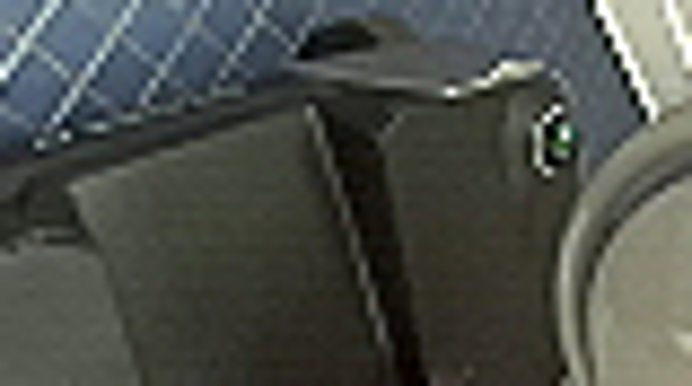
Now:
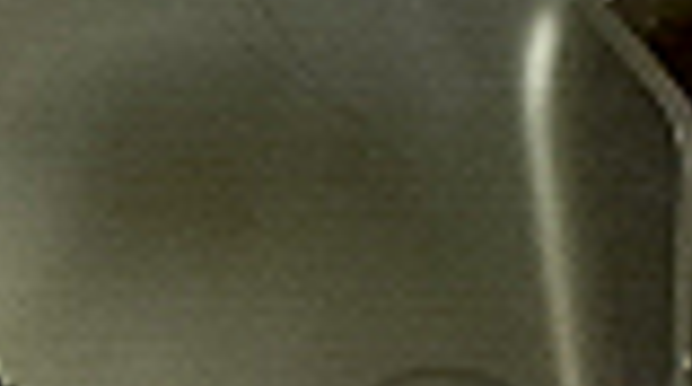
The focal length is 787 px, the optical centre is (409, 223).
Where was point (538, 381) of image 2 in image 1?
out of view
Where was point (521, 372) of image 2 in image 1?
out of view
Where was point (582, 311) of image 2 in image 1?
out of view
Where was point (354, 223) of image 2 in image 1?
out of view
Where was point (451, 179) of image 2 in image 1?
out of view
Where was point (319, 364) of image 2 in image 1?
out of view
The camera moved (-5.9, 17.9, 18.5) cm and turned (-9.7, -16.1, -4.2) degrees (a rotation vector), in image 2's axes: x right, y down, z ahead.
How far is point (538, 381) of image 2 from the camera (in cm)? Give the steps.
In image 1: out of view, so can't triangulate
Estimated depth ≈ 31.9 cm
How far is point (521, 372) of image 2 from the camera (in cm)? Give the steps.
In image 1: out of view, so can't triangulate
Estimated depth ≈ 31.3 cm
